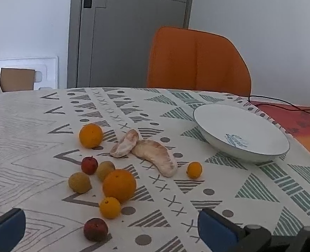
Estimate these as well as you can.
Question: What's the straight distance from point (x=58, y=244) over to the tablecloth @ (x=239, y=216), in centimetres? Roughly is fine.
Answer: ~23 cm.

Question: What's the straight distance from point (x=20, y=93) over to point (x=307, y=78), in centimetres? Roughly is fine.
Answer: ~113 cm.

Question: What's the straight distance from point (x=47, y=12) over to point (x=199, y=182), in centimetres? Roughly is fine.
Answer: ~162 cm.

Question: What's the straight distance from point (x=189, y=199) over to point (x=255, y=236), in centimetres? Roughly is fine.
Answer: ~26 cm.

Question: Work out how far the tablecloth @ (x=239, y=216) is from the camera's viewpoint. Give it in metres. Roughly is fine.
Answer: ~0.33 m.

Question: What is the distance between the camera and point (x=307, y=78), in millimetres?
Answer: ~1037 mm.

